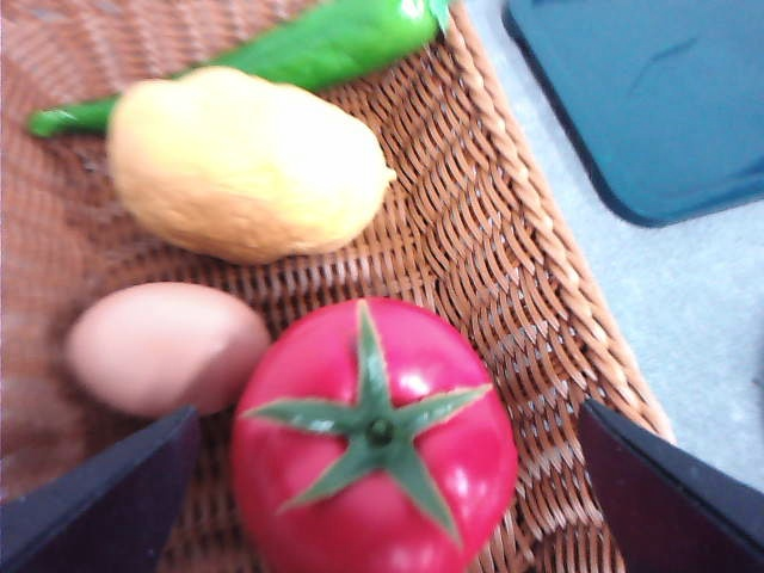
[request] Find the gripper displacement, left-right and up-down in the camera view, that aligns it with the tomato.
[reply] left 0.5 centimeters, down 1.1 centimeters
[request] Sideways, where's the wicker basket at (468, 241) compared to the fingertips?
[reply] right 2.9 centimeters
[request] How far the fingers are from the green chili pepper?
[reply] 15.2 centimeters
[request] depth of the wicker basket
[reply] 20.9 centimeters
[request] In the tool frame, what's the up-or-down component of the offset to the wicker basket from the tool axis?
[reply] up 1.4 centimeters
